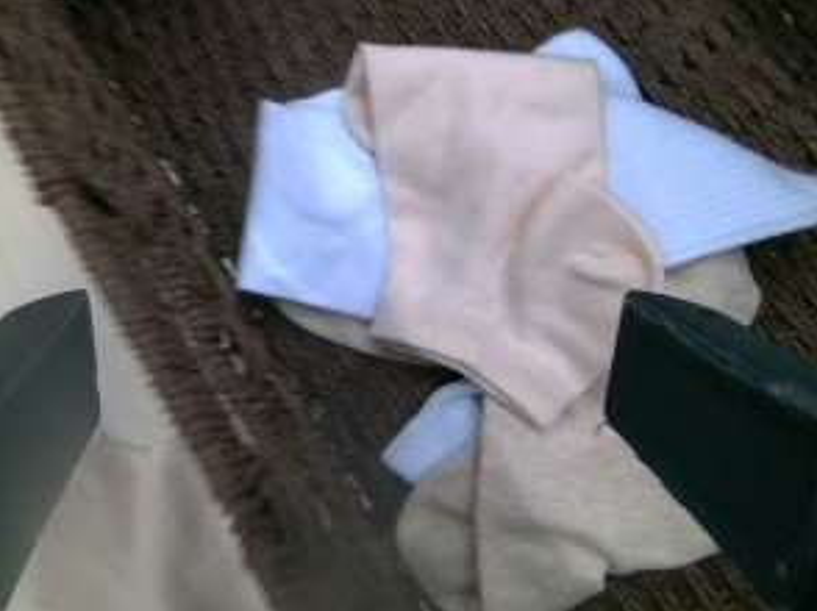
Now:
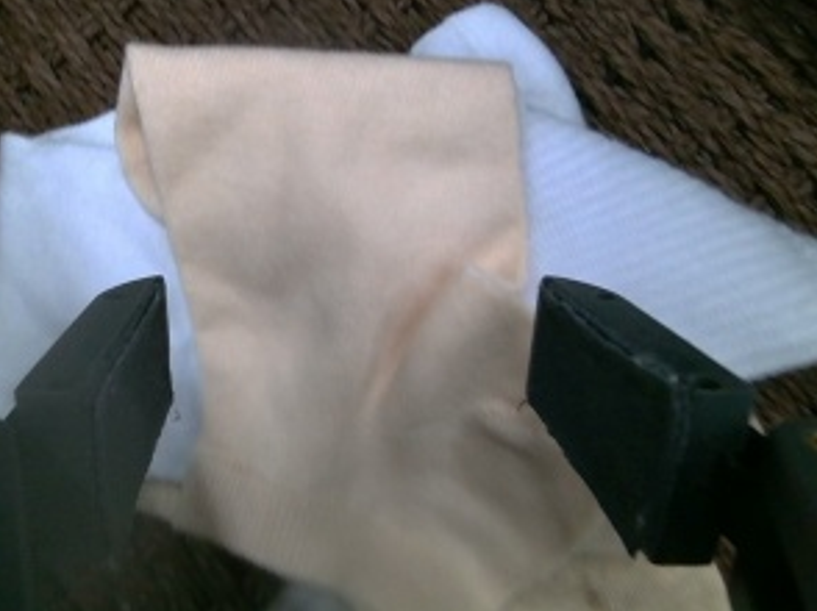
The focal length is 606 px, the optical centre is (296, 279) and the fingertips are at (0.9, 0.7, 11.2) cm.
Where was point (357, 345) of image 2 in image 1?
[495, 221]
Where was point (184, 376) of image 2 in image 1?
[378, 248]
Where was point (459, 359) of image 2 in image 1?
[562, 228]
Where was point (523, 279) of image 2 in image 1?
[601, 186]
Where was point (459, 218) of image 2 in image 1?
[562, 148]
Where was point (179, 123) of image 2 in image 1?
[392, 88]
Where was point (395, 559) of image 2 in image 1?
[515, 358]
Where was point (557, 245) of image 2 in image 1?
[623, 169]
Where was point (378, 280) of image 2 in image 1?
[511, 181]
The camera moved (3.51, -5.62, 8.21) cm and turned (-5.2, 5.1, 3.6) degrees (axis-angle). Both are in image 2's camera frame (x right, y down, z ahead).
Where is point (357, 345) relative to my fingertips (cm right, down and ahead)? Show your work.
Match in image 1: (495, 221)
Lens distortion: small
Corrected for the turn = (495, 221) rotated by (5.2, -5.1, -3.6) degrees = (433, 156)
Parallax in y = 156 − 345 = -189 px
Pixels from centre = 156 − 279 = -123 px
Depth = (focal length × move down − pixels from centre × move ahead) / parallax = (606 × (-5.62) − (-123) × 8.21) / (-189) = (-3405.72 − (-1009.83)) / (-189) = -2395.89 / (-189) = 12.7 cm
Right of the camera = (x − centre x) × depth / focal length = (357 − 296) × 12.7 / 606 = 1.3 cm
Down from the camera = (y − centre y) × depth / focal length = (345 − 279) × 12.7 / 606 = 1.4 cm
From the fingertips = (right, down, depth) − fingertips = (1.3, 1.4, 12.7) − (0.9, 0.7, 11.2) = (0.4, 0.7, 1.5) cm
Would closing now pinch that exact spot? maybe
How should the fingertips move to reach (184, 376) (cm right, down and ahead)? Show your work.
Match in image 1: (378, 248)
Lens distortion: small
Corrected for the turn = (378, 248) rotated by (5.2, -5.1, -3.6) degrees = (320, 189)
Parallax in y = 189 − 376 = -187 px
Pixels from centre = 189 − 279 = -90 px
Depth = (focal length × move down − pixels from centre × move ahead) / parallax = (606 × (-5.62) − (-90) × 8.21) / (-187) = (-3405.72 − (-738.9)) / (-187) = -2666.82 / (-187) = 14.3 cm
Right of the camera = (x − centre x) × depth / focal length = (184 − 296) × 14.3 / 606 = -2.6 cm
Down from the camera = (y − centre y) × depth / focal length = (376 − 279) × 14.3 / 606 = 2.3 cm
From the fingertips = (right, down, depth) − fingertips = (-2.6, 2.3, 14.3) − (0.9, 0.7, 11.2) = (-3.5, 1.6, 3.1) cm
Would closing now pinch that exact spot? no
